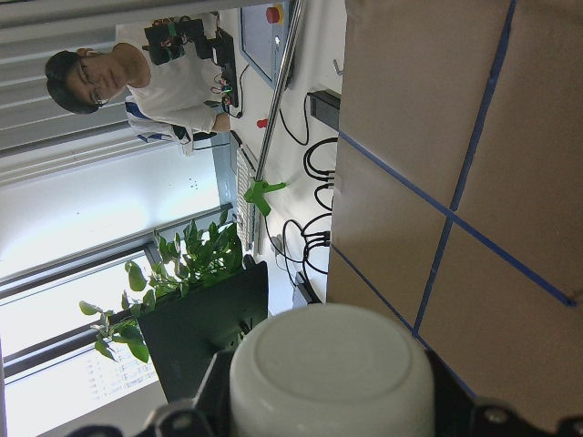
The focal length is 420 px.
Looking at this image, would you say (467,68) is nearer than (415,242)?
Yes

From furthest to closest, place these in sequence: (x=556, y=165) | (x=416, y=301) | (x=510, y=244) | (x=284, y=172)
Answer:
(x=284, y=172)
(x=416, y=301)
(x=510, y=244)
(x=556, y=165)

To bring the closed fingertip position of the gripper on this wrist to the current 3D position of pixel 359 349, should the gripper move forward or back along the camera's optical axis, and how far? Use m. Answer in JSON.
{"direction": "back", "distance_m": 0.036}

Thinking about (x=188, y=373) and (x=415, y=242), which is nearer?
(x=415, y=242)

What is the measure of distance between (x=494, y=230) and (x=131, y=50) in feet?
4.249

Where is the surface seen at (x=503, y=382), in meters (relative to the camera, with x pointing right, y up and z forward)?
(0.263, -0.206, 0.529)

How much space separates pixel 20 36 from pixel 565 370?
620 mm

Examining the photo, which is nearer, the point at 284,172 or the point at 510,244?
the point at 510,244

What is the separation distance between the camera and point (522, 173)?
0.411 meters

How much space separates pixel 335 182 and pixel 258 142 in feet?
1.648

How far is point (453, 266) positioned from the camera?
0.542 meters

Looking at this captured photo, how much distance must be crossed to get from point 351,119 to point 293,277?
71.6 centimetres

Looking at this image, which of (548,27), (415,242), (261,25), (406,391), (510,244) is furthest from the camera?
(261,25)

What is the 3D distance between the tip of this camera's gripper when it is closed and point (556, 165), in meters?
0.331

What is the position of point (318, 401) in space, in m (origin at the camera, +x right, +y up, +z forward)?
(0.006, -0.046, 0.106)

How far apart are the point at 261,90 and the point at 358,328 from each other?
97.7 centimetres

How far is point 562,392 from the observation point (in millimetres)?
455

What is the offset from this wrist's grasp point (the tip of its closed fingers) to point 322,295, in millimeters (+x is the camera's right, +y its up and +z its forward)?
(64, -139, 922)

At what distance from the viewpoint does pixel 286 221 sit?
1174 mm

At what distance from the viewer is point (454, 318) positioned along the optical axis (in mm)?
573

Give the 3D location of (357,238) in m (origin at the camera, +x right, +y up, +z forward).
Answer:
(0.111, -0.035, 0.733)

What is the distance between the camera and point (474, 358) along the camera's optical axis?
1.848ft

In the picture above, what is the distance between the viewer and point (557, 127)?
0.367 m

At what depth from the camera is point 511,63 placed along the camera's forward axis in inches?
15.14

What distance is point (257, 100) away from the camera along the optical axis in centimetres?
109.1

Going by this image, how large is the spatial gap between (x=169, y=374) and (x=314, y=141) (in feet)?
2.262

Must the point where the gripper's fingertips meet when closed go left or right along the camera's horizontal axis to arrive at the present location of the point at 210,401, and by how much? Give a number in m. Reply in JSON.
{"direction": "left", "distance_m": 0.035}
